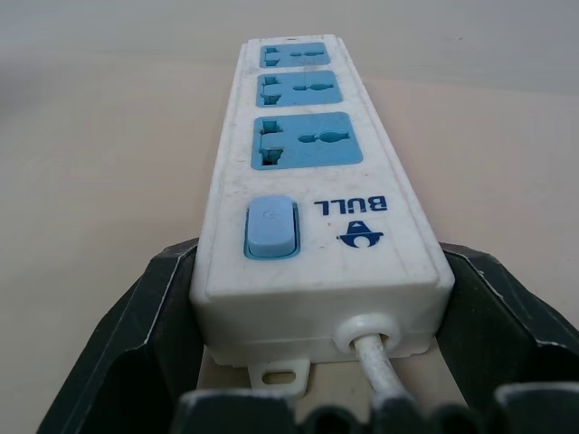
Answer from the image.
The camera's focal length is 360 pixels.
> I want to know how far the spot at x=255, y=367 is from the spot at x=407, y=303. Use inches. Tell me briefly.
Best guess: 1.6 inches.
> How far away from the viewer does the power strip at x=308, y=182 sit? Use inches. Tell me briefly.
Close to 3.8 inches.
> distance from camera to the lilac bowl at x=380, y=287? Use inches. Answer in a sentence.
I don't see the lilac bowl anywhere in the frame.
